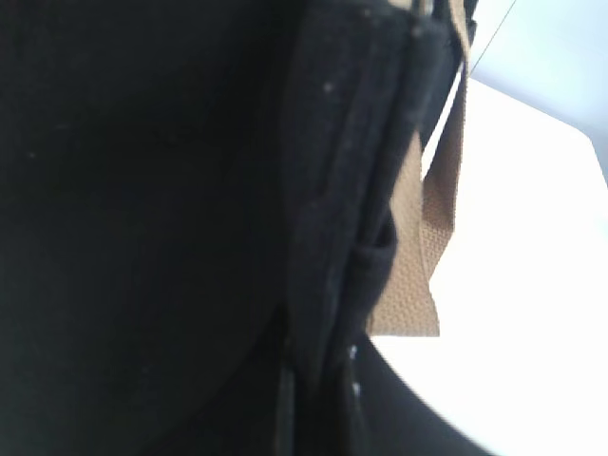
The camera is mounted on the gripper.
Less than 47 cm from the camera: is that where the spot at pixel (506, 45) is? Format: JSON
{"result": false}
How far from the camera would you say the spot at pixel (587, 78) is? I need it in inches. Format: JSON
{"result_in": 26.2}
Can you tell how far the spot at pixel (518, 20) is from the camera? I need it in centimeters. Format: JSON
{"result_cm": 65.9}
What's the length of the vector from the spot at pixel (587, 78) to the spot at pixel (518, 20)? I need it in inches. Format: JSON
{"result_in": 5.1}
